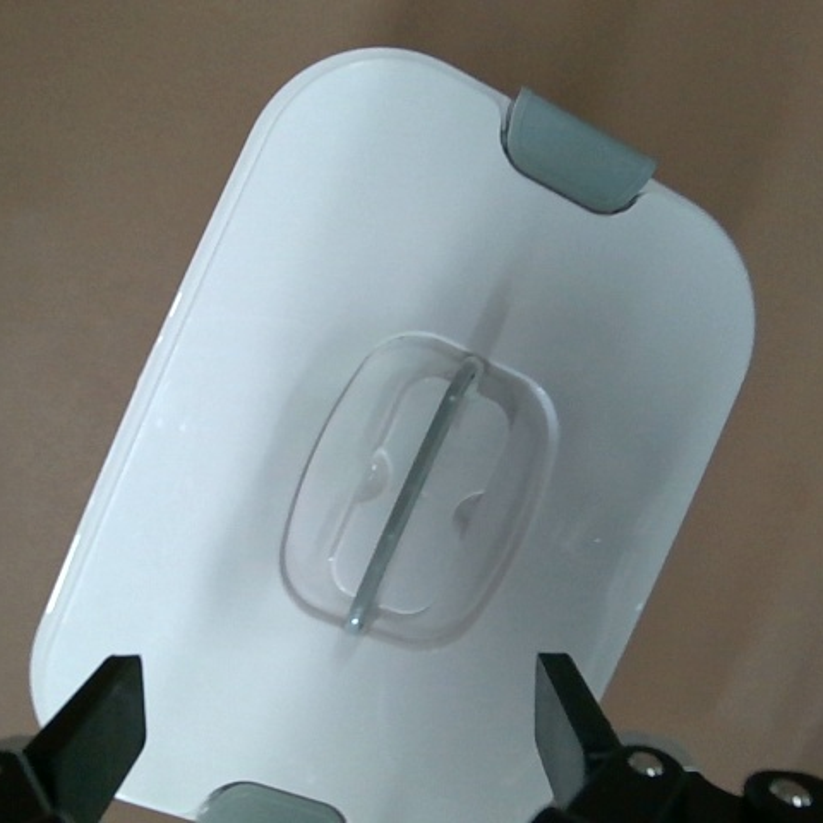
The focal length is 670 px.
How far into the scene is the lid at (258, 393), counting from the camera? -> Approx. 259 millimeters.
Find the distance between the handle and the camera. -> Approx. 280 millimeters.
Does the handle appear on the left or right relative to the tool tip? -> Right.
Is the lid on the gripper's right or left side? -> Left.
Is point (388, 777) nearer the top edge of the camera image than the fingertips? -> No.
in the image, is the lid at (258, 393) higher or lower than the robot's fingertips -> Higher.
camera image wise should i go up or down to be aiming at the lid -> Up.
